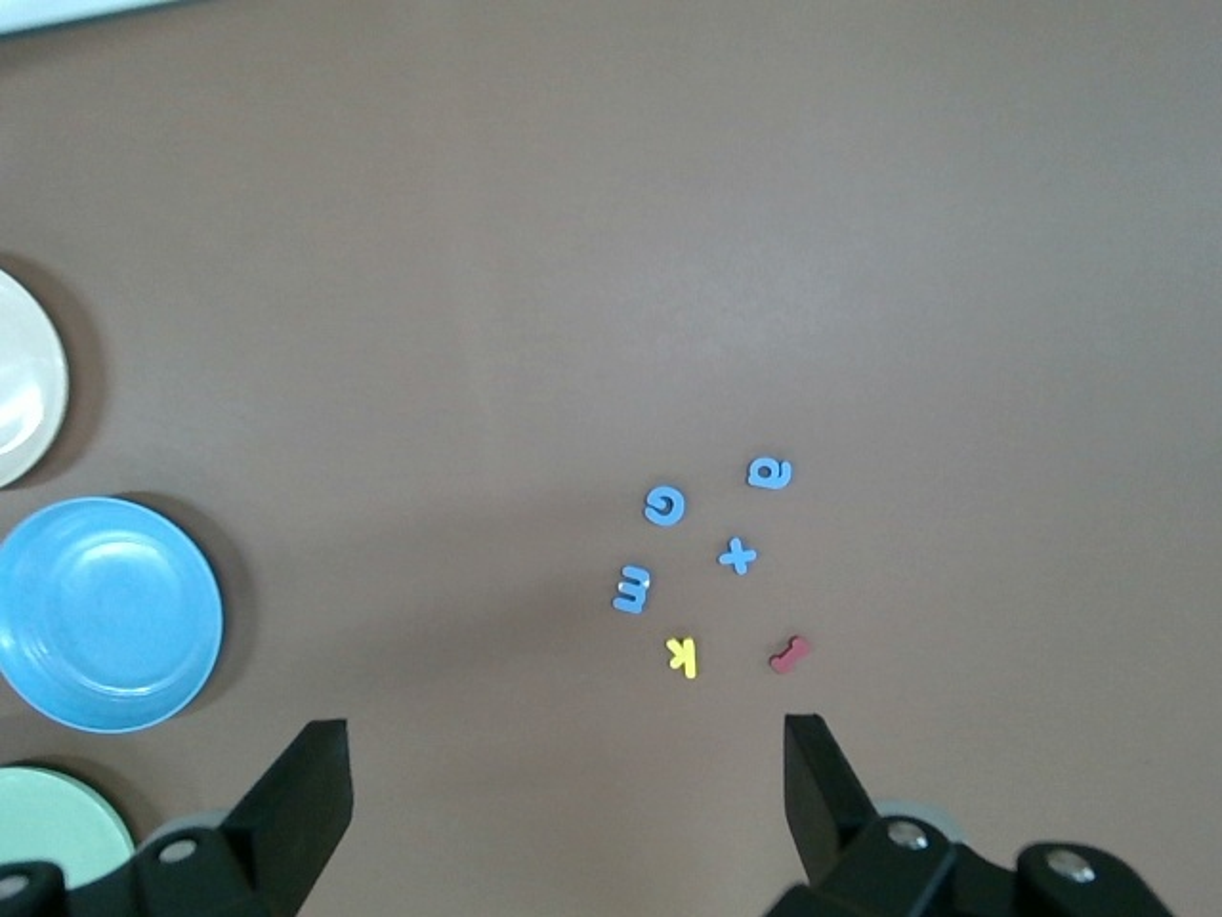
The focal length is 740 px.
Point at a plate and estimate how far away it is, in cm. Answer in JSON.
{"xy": [111, 625], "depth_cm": 62.1}
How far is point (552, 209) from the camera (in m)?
0.583
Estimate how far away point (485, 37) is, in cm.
57.2
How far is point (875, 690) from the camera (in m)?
0.612
